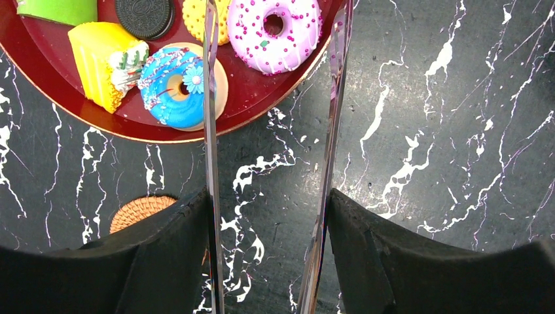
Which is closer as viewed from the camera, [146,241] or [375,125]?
[146,241]

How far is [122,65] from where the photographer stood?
0.683ft

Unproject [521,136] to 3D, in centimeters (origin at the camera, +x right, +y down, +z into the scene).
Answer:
(20.8, -1.9, 23.3)

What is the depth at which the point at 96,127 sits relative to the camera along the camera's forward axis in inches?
9.26

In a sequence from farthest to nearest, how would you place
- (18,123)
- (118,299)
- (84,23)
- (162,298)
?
(18,123) > (84,23) > (162,298) > (118,299)

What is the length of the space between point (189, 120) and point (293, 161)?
0.096 m

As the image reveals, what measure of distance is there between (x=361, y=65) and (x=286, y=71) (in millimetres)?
66

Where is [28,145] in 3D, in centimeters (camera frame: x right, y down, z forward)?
(-24.1, -1.4, 27.6)

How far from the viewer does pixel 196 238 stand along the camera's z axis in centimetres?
12.0

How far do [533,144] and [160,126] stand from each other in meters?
0.320

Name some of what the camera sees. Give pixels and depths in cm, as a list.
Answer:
- red plate [262,91]: 23.9 cm
- yellow cake wedge [98,55]: 20.2 cm
- pink donut [252,49]: 19.8 cm
- blue donut [156,104]: 21.8 cm

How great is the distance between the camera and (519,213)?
0.247 meters

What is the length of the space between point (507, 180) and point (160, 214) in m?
0.281

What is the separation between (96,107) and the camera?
252mm

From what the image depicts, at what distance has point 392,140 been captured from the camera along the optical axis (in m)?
0.243

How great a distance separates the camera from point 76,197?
28.5 cm

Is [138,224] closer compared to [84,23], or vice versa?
[138,224]

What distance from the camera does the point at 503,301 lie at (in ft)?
0.132
